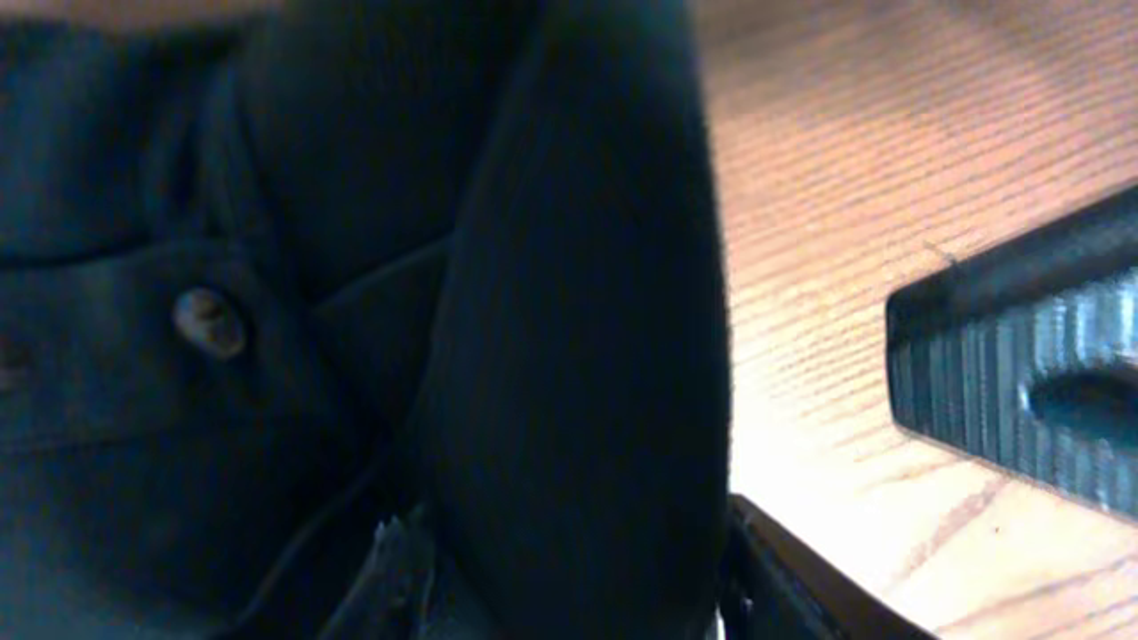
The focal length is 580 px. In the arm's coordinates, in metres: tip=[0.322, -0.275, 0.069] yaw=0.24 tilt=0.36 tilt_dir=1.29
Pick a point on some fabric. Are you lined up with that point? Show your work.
Fabric: pixel (413, 169)
Where the gripper would land: (534, 435)
Gap right in the image ≈ -0.028 m
Gap up in the image ≈ 0.063 m
Image right, in the arm's axes = (cos(yaw), sin(yaw)) = (cos(0.24), sin(0.24)) = (0.971, 0.238)
Image up, in the arm's axes = (-sin(yaw), cos(yaw)) = (-0.238, 0.971)
Move = gap right · image right + gap up · image up = -0.028 · (0.971, 0.238) + 0.063 · (-0.238, 0.971) = (-0.042, 0.055) m
New position = tip + move = (0.322, -0.275) + (-0.042, 0.055) = (0.280, -0.220) m
Length of the move = √((-0.042)² + 0.055²) = 0.069 m
Lined up (within 0.02 m)? 0.069 ≥ 0.02, so no
